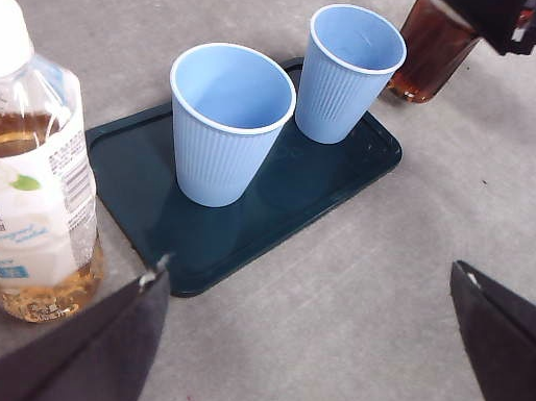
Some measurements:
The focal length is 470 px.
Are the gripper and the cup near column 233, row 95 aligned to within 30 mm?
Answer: no
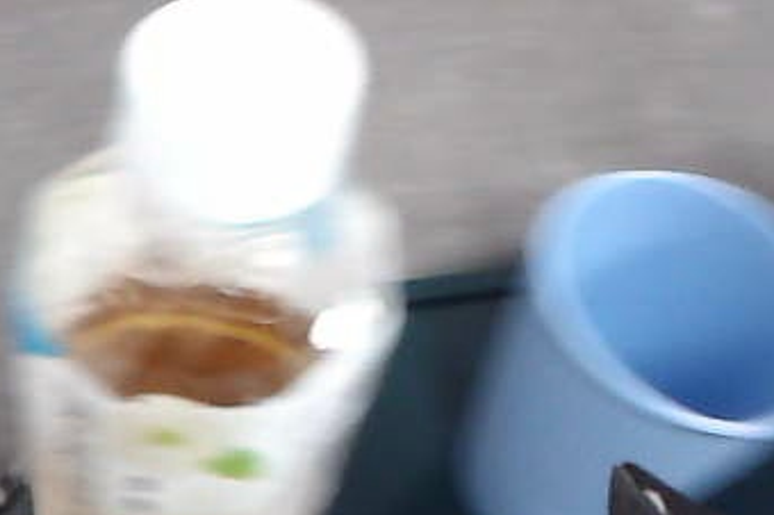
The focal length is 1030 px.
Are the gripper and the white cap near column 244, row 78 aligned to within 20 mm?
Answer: no
